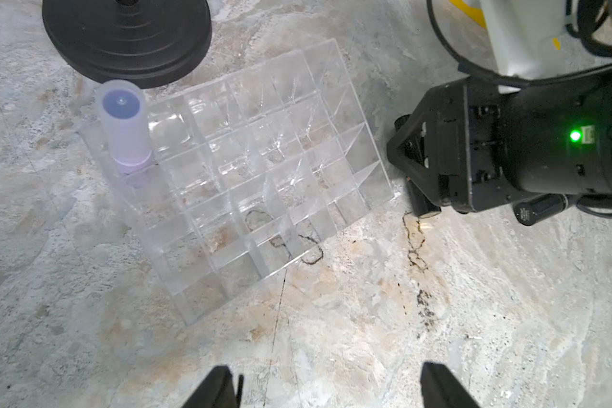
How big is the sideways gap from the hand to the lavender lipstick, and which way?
8.2cm left
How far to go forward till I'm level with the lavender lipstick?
about 6.4cm
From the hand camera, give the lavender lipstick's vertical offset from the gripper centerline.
5.3cm up
